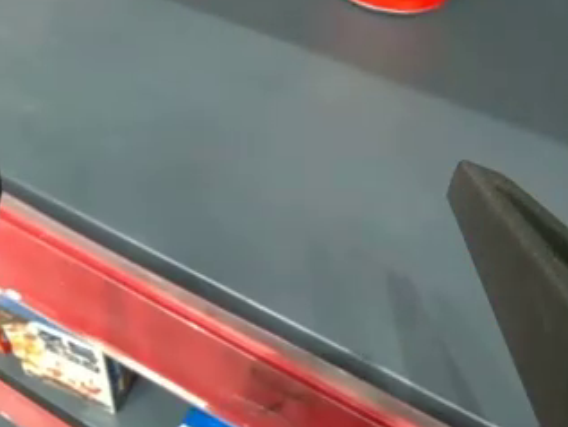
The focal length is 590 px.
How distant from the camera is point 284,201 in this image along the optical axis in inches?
9.65

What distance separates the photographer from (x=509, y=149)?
282 mm

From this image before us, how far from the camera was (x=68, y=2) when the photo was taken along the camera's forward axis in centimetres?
30.4

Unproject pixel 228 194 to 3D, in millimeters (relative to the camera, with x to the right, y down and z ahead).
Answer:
(-24, -8, 242)

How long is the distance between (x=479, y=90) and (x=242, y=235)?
0.15 meters

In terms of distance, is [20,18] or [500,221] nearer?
[500,221]

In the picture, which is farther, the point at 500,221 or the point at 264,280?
the point at 264,280

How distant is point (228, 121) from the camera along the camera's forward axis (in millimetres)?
268

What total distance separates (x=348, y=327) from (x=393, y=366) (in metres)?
0.02

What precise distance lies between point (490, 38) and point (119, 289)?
238 mm

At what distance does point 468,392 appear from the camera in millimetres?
209

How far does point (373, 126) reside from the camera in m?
0.28

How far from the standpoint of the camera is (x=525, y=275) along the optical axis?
0.356 ft

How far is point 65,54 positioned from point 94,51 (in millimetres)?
15

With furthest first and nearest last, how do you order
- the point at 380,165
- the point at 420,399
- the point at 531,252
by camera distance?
1. the point at 380,165
2. the point at 420,399
3. the point at 531,252

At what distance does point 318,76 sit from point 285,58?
20mm

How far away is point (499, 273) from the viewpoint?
11.8 centimetres

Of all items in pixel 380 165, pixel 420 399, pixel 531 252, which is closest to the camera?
pixel 531 252

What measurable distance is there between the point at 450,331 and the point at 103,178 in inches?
5.76

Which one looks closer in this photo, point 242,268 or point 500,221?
point 500,221

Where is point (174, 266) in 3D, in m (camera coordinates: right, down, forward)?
(-0.042, 0.020, 0.219)

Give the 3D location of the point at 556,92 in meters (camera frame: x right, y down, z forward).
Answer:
(0.132, -0.060, 0.310)

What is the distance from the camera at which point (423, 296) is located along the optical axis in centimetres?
22.8
